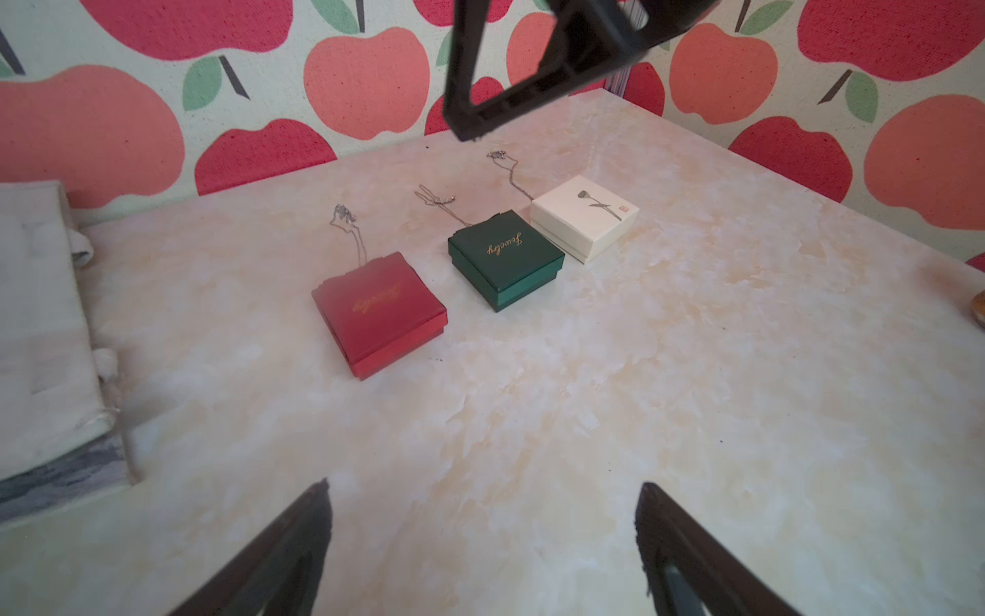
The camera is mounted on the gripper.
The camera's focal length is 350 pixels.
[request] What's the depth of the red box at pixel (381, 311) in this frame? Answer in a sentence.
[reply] It's about 28.5 centimetres away.
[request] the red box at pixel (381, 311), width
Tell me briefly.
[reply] 8.3 centimetres
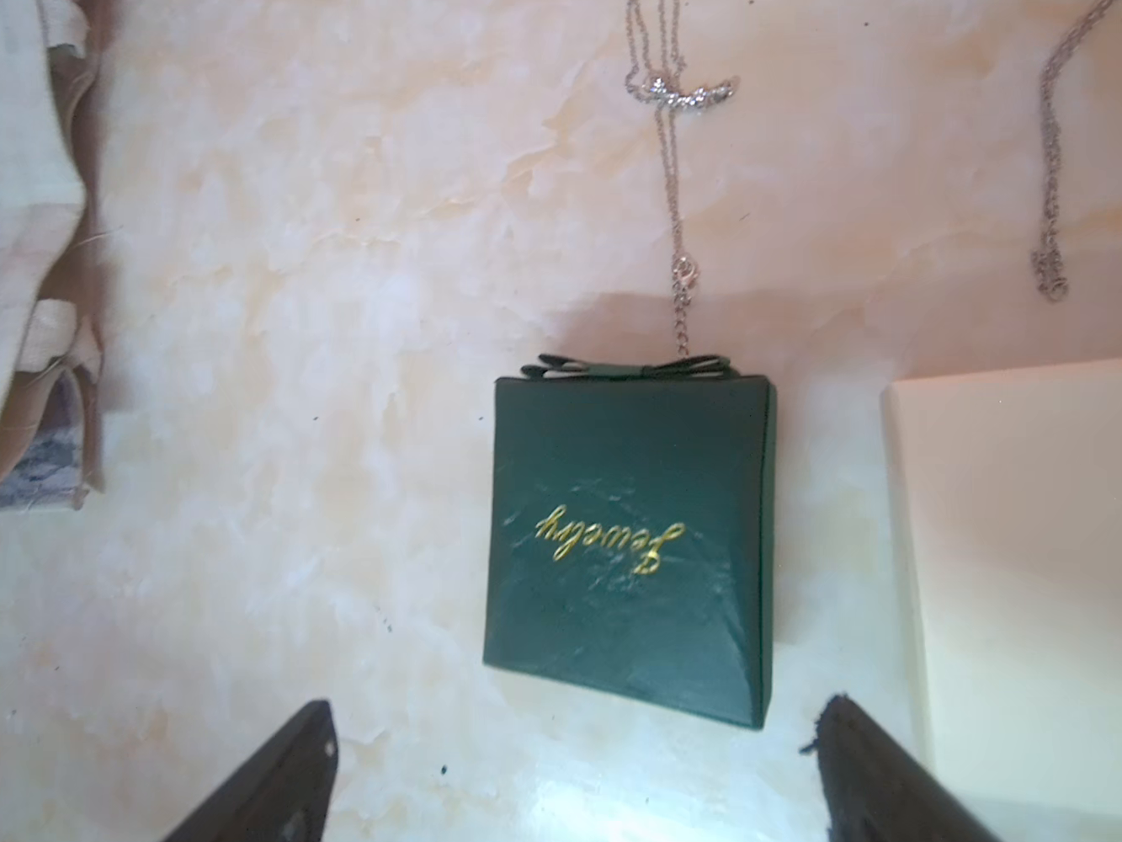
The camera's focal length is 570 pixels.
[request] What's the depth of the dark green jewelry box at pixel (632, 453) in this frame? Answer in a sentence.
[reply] It's about 16.1 centimetres away.
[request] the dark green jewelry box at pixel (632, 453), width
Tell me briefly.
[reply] 8.1 centimetres
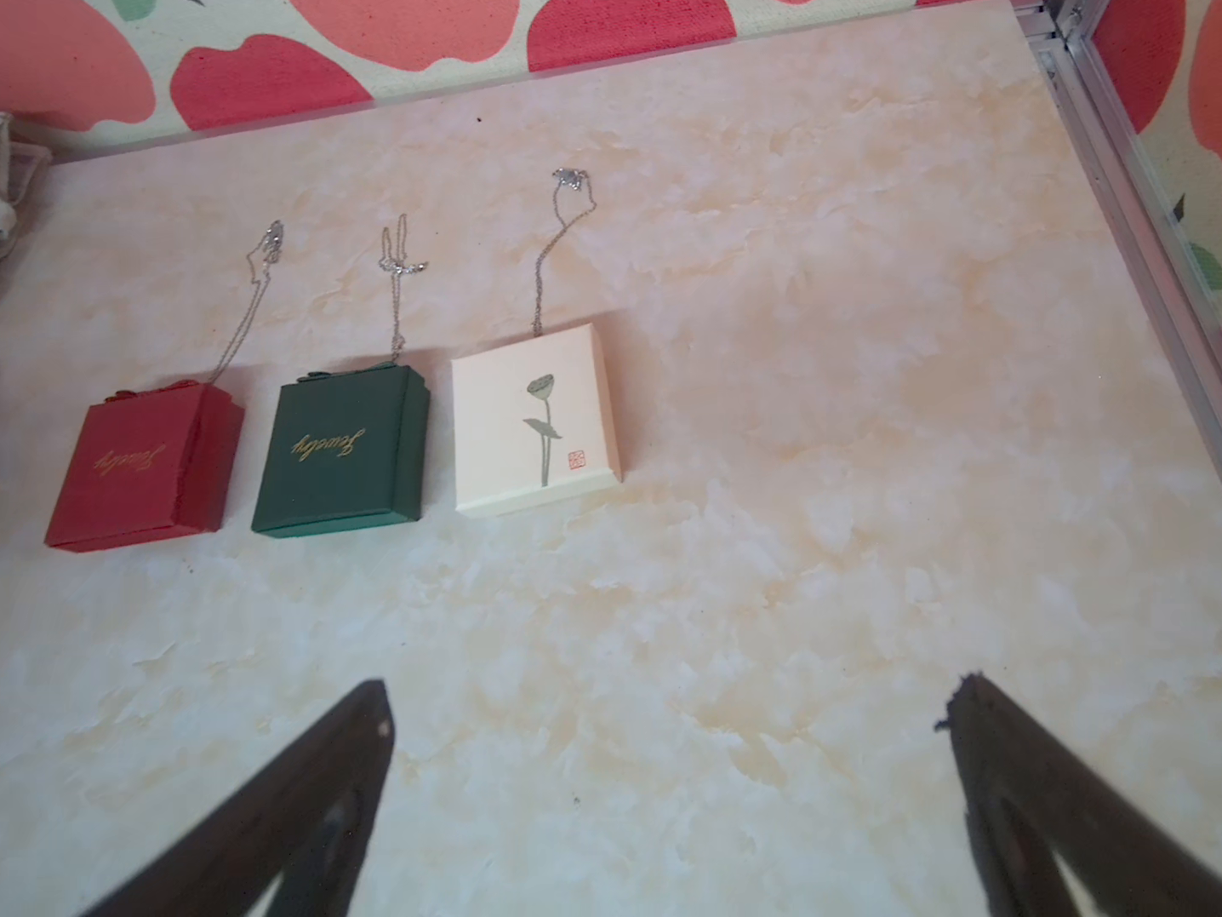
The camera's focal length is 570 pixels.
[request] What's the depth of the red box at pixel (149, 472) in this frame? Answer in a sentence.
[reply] It's about 34.4 centimetres away.
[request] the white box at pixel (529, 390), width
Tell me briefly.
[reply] 9.0 centimetres
